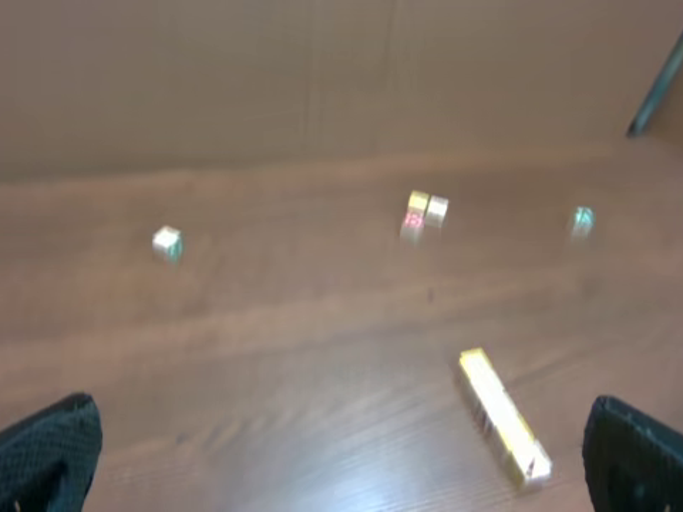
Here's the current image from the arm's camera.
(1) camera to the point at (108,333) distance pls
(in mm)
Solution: 579
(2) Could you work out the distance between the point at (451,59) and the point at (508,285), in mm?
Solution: 454
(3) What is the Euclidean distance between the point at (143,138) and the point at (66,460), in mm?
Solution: 853
